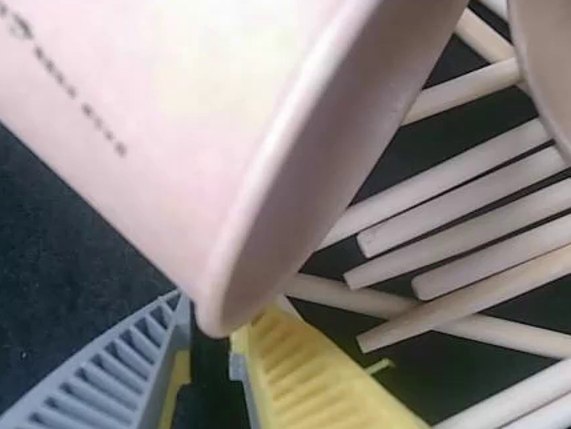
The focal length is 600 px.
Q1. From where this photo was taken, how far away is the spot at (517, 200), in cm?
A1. Roughly 13.7cm.

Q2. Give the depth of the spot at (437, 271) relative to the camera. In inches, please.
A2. The depth is 5.4in.

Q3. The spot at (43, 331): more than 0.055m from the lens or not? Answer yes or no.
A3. yes

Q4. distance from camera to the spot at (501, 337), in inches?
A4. Somewhere near 5.3in.

